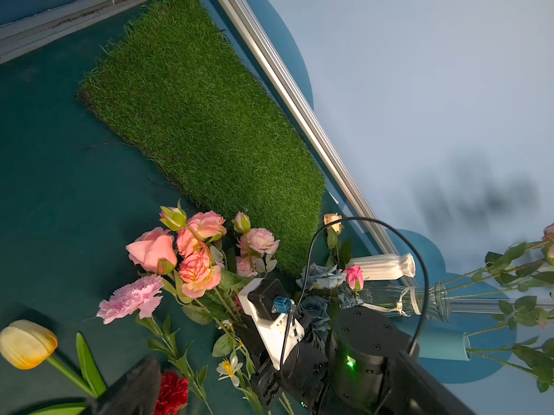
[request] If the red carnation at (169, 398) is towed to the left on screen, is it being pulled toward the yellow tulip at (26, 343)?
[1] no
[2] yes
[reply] [2]
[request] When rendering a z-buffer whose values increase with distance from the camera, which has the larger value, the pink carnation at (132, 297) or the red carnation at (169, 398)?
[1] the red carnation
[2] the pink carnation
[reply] [2]
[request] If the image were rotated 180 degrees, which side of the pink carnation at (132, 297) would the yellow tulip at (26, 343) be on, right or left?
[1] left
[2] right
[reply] [2]
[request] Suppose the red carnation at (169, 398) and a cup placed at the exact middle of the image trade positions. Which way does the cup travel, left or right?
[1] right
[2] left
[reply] [2]
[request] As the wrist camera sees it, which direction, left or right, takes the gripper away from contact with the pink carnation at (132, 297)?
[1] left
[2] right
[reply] [2]
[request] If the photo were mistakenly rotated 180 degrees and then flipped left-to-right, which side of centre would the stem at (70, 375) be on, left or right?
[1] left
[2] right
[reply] [1]
